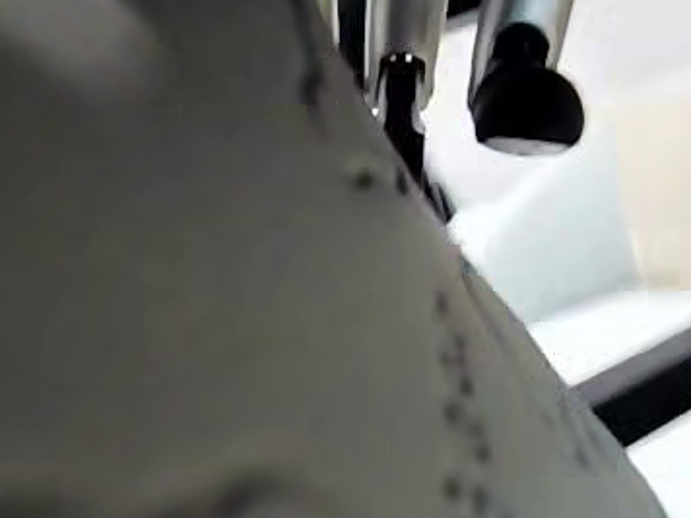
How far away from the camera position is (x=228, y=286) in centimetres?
6.8

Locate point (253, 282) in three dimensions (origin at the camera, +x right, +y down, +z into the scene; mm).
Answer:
(-11, 3, 69)

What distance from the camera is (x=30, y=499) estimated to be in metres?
0.056

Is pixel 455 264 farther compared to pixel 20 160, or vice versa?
pixel 455 264

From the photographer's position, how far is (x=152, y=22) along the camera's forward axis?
7.3 centimetres

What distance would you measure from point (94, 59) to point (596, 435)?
0.079 meters

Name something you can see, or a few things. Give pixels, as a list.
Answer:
- slipper (76, 317)

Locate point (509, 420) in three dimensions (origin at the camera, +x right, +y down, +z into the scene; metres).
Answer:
(0.019, 0.019, 0.075)

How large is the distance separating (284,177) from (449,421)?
0.034 metres

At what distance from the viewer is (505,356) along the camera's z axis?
0.269 ft

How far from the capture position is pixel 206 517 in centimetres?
6.1

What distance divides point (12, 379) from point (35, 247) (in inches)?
0.54

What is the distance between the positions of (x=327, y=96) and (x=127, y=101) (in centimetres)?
2.6

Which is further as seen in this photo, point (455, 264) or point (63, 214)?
point (455, 264)

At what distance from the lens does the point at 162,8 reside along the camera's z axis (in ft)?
0.240

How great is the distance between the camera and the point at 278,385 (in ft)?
0.216

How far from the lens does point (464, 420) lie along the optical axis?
2.86 inches
